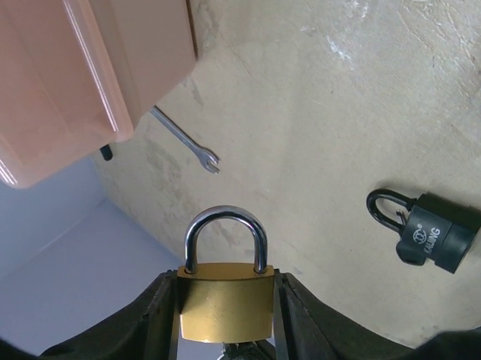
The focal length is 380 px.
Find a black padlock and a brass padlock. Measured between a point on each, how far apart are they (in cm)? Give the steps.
Black padlock: pixel (439, 227), depth ~ 28.3 cm
Brass padlock: pixel (225, 290), depth ~ 14.0 cm
Offset in the image plane ~ 15.9 cm
Depth offset = 28.3 - 14.0 = 14.3 cm
Total distance = sqrt(offset in the image plane**2 + depth offset**2) = sqrt(15.9**2 + 14.3**2) = 21.4 cm
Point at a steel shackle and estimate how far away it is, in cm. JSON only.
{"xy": [222, 212], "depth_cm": 13.8}
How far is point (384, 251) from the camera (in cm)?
38.3
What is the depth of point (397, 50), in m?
0.24
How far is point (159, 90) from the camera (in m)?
0.34
